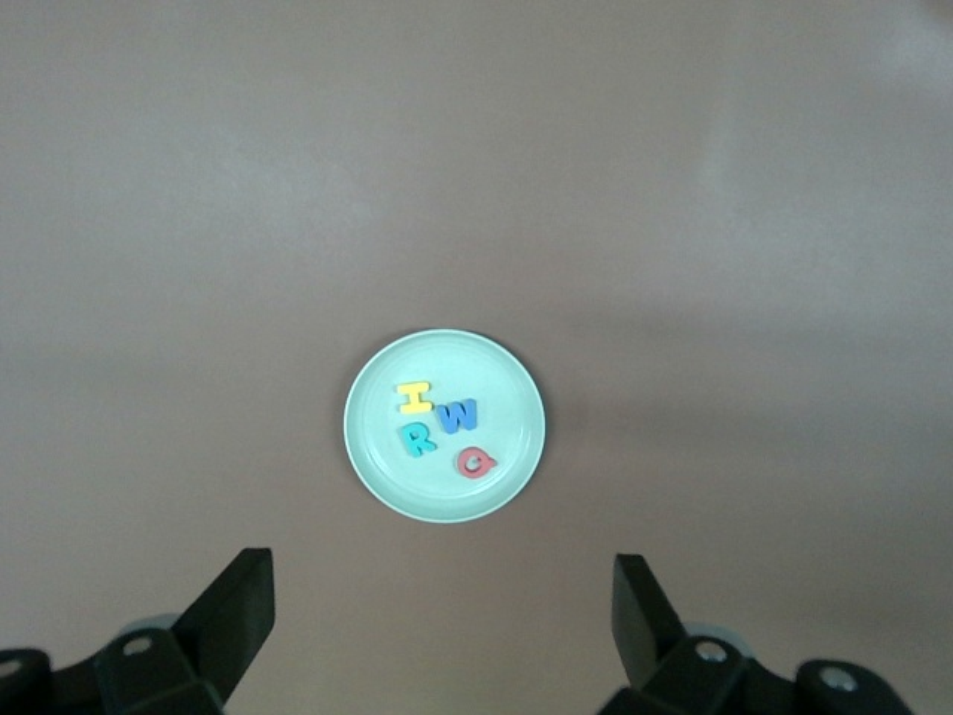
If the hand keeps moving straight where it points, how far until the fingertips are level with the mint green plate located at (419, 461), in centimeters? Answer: 42.7 cm from the fingertips.
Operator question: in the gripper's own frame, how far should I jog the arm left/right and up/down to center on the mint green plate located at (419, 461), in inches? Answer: The gripper should go 2.1 in left and 3.0 in down.
